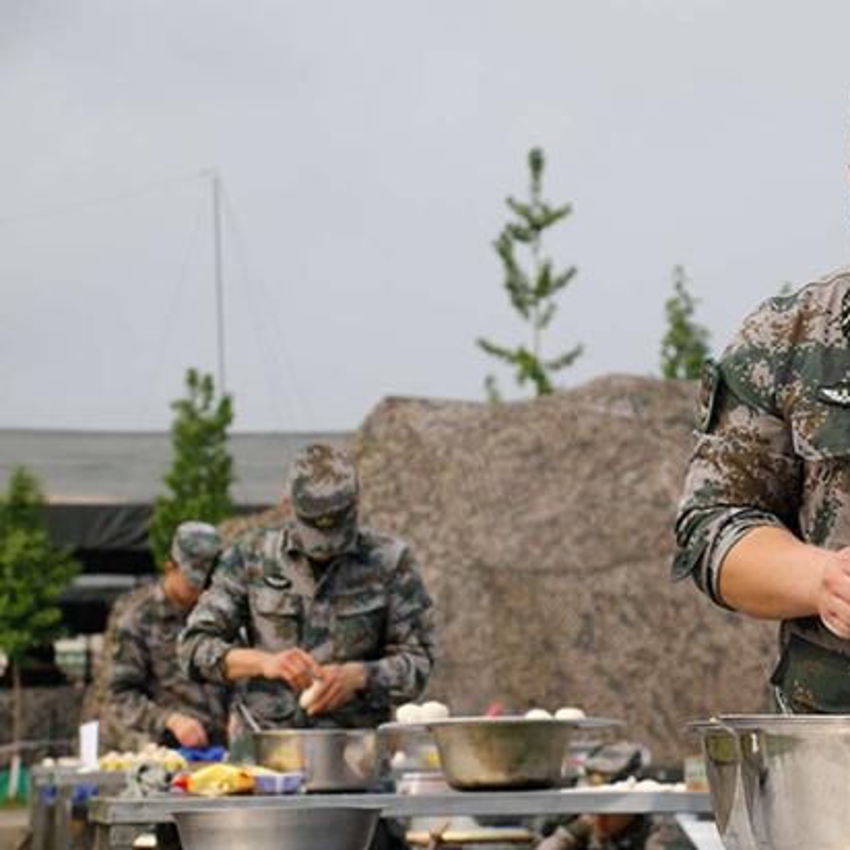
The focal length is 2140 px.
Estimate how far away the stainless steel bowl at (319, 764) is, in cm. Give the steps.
Edge pixels: (255, 760), (384, 760)
Actual size ≈ 31.0 cm
Size in the image = 384 − 255 = 129 px
Depth = focal length × actual size / size in the image = 2140 × 31.0 / 129 = 514.3 cm
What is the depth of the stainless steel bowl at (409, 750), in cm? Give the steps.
Edge pixels: (377, 729), (440, 768)
Actual size ≈ 24.9 cm
Size in the image = √((440 − 377)² + (768 − 729)²) = 74 px
Depth = focal length × actual size / size in the image = 2140 × 24.9 / 74 = 720.1 cm
